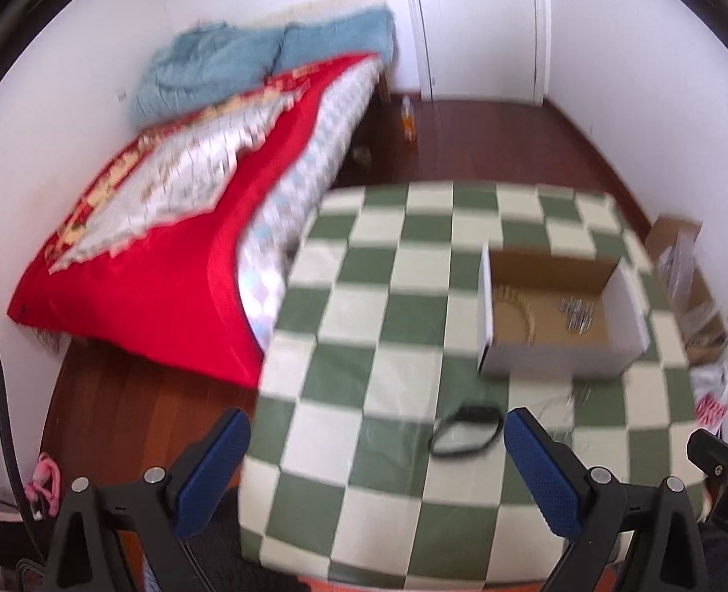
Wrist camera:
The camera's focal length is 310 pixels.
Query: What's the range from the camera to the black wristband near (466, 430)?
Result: 27.6cm.
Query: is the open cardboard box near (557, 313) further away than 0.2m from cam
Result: Yes.
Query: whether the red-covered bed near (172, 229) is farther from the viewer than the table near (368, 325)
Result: Yes.
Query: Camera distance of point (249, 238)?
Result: 47.5cm.
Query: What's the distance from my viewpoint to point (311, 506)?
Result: 25.6cm.
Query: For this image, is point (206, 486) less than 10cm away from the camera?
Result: Yes.
